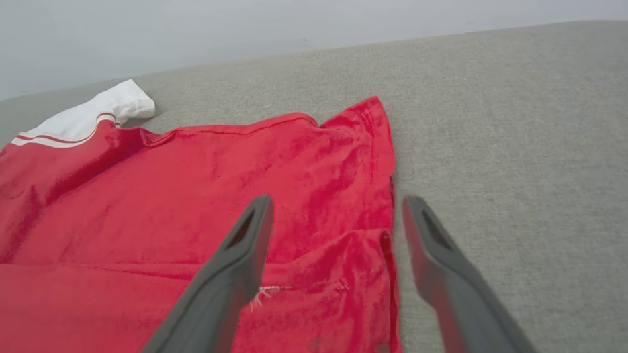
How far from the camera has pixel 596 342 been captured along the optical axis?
139 millimetres

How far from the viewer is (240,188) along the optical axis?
246 mm

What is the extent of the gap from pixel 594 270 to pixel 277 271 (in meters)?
0.17

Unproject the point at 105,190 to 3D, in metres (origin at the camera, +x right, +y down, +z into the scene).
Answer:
(-0.171, 0.012, 0.277)

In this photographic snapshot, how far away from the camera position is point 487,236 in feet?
0.60

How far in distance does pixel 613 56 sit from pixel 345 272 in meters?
0.33

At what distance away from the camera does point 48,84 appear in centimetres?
71.7

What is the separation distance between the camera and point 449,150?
0.23 metres

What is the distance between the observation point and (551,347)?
0.465ft

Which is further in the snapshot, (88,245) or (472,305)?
(88,245)

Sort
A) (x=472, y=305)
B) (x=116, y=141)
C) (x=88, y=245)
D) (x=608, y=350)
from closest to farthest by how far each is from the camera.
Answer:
(x=472, y=305) → (x=608, y=350) → (x=88, y=245) → (x=116, y=141)

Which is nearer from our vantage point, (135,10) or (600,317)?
(600,317)

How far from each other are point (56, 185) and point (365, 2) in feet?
1.54

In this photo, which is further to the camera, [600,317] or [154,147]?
[154,147]

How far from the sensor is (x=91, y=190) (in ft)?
0.92

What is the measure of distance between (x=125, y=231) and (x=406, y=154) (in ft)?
0.69

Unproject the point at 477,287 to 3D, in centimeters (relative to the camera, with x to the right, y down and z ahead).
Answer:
(3.6, 2.4, 6.8)

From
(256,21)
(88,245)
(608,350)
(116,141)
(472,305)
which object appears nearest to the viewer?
(472,305)

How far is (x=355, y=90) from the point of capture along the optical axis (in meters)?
0.32

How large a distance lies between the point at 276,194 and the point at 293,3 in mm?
416

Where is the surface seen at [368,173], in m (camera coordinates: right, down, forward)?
(0.037, -0.002, 0.223)

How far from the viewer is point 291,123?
27.3 cm

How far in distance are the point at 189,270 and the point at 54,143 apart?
9.53 inches
